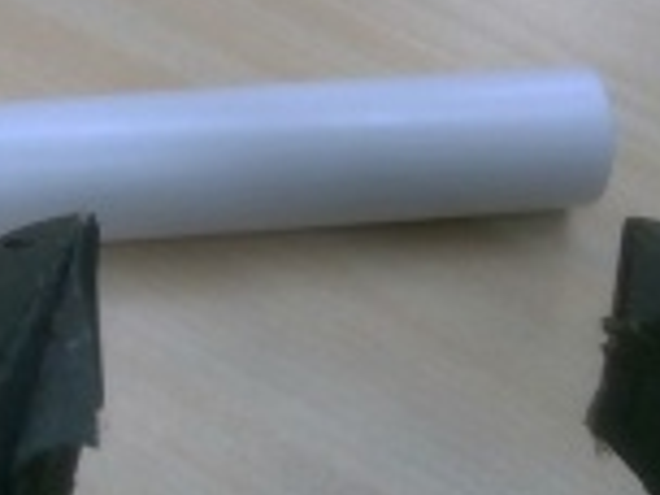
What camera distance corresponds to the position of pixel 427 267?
170 millimetres

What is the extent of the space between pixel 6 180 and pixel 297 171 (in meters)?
0.047

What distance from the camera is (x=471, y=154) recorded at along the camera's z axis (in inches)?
6.26

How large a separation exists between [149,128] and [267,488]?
0.061 m

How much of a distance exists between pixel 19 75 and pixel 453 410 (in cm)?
10.6

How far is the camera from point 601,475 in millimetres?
153

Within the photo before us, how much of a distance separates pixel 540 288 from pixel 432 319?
0.021m

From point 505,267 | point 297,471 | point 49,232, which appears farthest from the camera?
point 505,267

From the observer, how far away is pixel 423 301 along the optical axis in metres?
0.167

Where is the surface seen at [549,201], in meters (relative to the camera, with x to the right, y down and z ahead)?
(0.038, -0.008, 0.166)

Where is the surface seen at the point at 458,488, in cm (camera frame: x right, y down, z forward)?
(2.0, 3.7, 15.0)

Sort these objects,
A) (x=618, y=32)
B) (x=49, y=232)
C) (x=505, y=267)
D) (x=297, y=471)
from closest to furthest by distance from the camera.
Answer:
(x=49, y=232) → (x=297, y=471) → (x=505, y=267) → (x=618, y=32)

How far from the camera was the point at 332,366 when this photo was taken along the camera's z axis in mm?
158

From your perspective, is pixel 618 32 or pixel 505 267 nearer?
pixel 505 267

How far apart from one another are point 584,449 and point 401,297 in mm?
38

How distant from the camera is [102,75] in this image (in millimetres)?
187

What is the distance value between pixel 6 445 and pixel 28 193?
0.292 feet

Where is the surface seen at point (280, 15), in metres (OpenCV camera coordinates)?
(-0.011, -0.050, 0.200)

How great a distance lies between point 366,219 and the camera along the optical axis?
163mm

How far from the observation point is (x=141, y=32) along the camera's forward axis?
194mm

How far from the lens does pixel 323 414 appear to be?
0.504 feet
